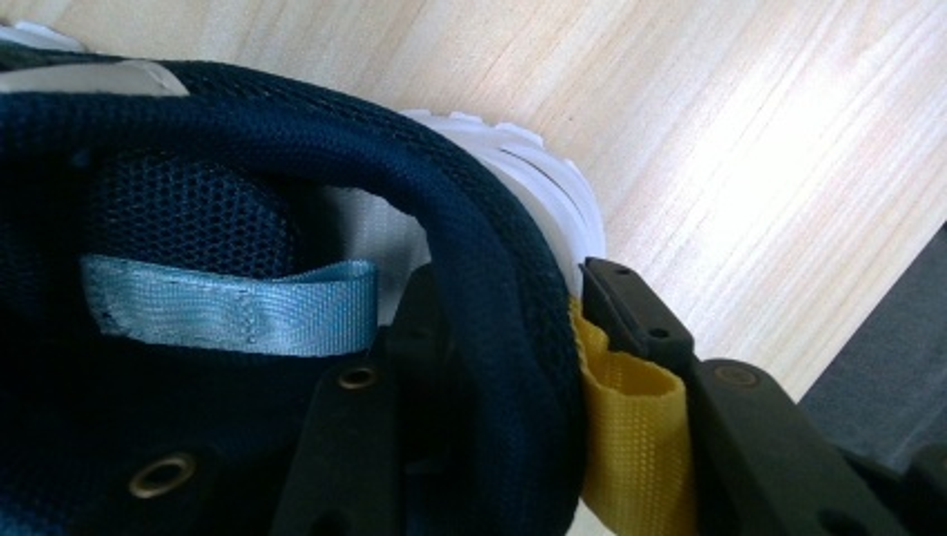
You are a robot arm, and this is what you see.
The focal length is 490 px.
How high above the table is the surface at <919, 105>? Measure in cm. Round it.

0

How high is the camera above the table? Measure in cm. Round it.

15

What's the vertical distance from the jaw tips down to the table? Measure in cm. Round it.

4

